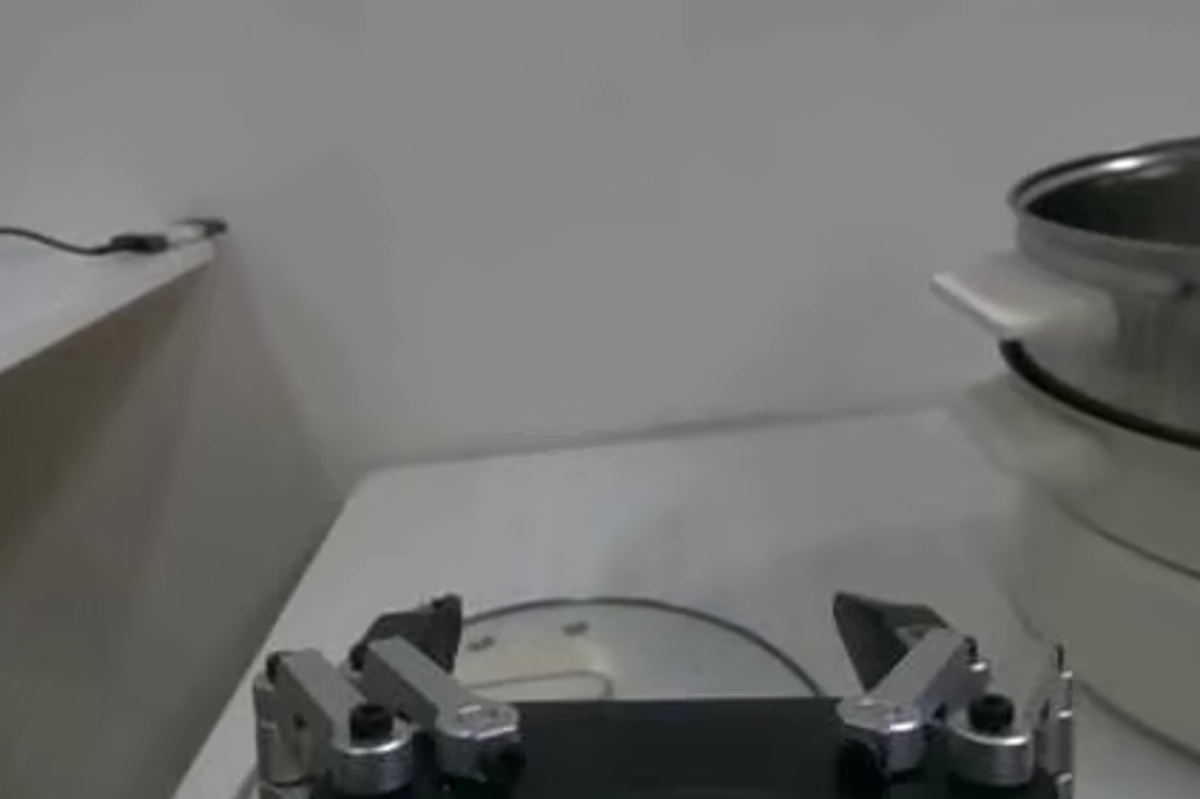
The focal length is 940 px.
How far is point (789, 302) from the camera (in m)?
0.742
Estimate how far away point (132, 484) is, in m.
0.812
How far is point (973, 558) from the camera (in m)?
0.554
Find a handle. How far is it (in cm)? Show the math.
Position in the image: (1033, 305)
Endpoints: (939, 297), (1107, 297)
Size in the image = 1107 − 939 = 168 px
Real size ≈ 6.9 cm
Depth = focal length × real size ÷ size in the image = 940 × 6.9 ÷ 168 = 38.6 cm
